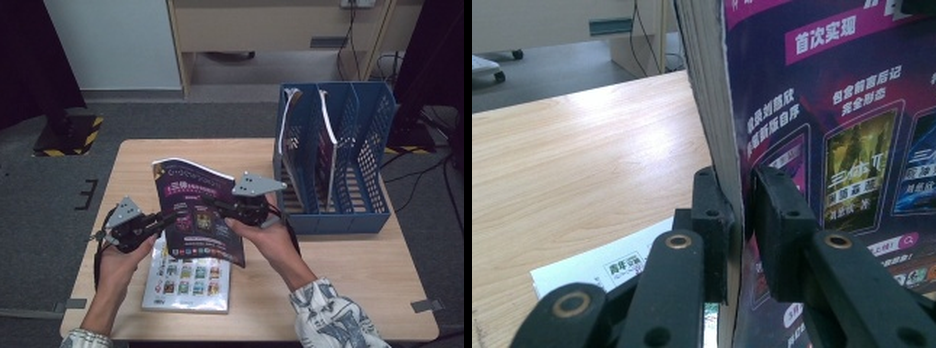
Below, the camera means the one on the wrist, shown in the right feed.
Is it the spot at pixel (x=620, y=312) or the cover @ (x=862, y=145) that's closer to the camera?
spot at pixel (x=620, y=312)
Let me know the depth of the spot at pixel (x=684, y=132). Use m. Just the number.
0.380
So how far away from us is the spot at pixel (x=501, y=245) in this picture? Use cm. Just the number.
23.0
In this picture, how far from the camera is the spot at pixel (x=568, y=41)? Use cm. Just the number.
131.0
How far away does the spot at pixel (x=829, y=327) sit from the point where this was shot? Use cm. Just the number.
6.3
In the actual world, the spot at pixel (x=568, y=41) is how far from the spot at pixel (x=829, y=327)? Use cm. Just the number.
150.1
